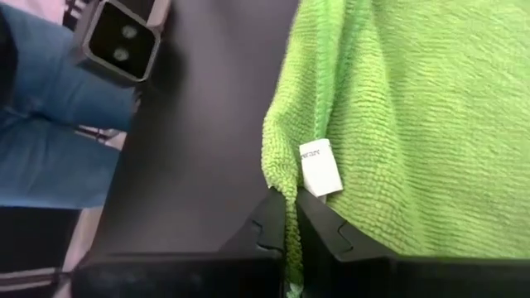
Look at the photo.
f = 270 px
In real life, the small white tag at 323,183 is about 21 mm long.
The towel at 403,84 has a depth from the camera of 111 mm.
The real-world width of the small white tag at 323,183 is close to 13 mm.
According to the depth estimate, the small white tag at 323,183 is 103 mm from the camera.
